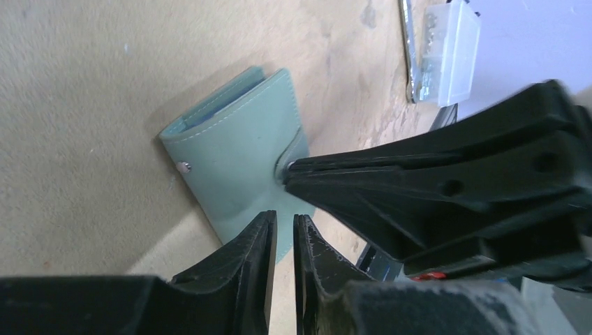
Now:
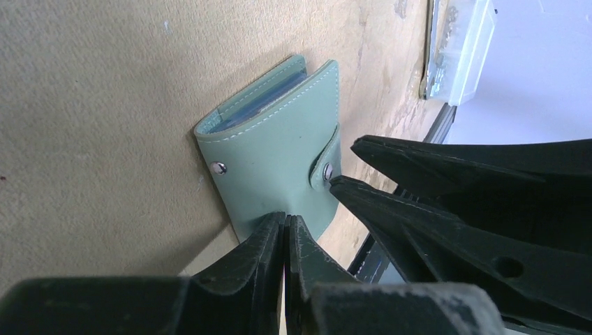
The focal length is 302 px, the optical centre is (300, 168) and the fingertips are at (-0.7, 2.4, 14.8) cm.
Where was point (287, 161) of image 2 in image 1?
[251, 158]
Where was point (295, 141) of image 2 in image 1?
[254, 141]
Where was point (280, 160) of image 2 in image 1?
[243, 157]
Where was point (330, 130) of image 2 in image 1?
[291, 131]
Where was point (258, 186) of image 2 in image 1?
[225, 183]
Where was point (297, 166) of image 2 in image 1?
[259, 164]
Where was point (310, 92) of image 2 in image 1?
[262, 96]
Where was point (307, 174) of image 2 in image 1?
[271, 171]
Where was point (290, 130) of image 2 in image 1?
[249, 130]
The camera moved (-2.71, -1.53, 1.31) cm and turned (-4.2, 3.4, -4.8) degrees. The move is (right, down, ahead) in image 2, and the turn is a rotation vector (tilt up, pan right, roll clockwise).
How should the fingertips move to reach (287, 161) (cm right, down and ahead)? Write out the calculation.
Match in image 1: (251, 158)
Lens distortion: small
Without the rotation = (251, 158) rotated by (4.2, -3.4, 4.8) degrees = (234, 131)
Parallax in x = 234 − 287 = -53 px
Pixels from centre = 234 − 300 = -66 px
Depth = (focal length × move right − pixels from centre × move ahead) / parallax = (302 × (-2.71) − (-66) × 1.31) / (-53) = (-818.42 − (-86.46)) / (-53) = -731.96 / (-53) = 13.8 cm
Right of the camera = (x − centre x) × depth / focal length = (287 − 300) × 13.8 / 302 = -0.6 cm
Down from the camera = (y − centre y) × depth / focal length = (161 − 168) × 13.8 / 302 = -0.3 cm
From the fingertips = (right, down, depth) − fingertips = (-0.6, -0.3, 13.8) − (-0.7, 2.4, 14.8) = (0.1, -2.7, -1.0) cm
Would the fingertips close on that exact spot? no
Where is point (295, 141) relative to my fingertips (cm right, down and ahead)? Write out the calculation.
Match in image 1: (254, 141)
Lens distortion: small
Without the rotation = (254, 141) rotated by (4.2, -3.4, 4.8) degrees = (238, 113)
Parallax in x = 238 − 295 = -57 px
Pixels from centre = 238 − 300 = -62 px
Depth = (focal length × move right − pixels from centre × move ahead) / parallax = (302 × (-2.71) − (-62) × 1.31) / (-57) = (-818.42 − (-81.22)) / (-57) = -737.2 / (-57) = 12.9 cm
Right of the camera = (x − centre x) × depth / focal length = (295 − 300) × 12.9 / 302 = -0.2 cm
Down from the camera = (y − centre y) × depth / focal length = (141 − 168) × 12.9 / 302 = -1.2 cm
From the fingertips = (right, down, depth) − fingertips = (-0.2, -1.2, 12.9) − (-0.7, 2.4, 14.8) = (0.5, -3.6, -1.9) cm
Would the fingertips close on that exact spot? no
